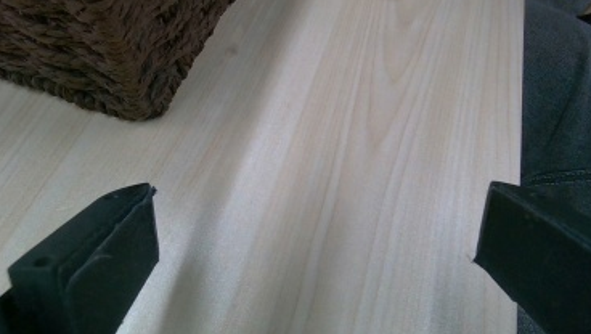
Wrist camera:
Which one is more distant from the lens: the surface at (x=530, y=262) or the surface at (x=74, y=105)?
The surface at (x=74, y=105), it's more distant.
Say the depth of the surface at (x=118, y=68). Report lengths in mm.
It's 114 mm away.
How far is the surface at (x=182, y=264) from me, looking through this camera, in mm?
About 125 mm from the camera.
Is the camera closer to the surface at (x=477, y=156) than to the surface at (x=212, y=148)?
Nope
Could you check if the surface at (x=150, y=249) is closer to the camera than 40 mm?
Nope
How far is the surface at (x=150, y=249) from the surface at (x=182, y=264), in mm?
44 mm
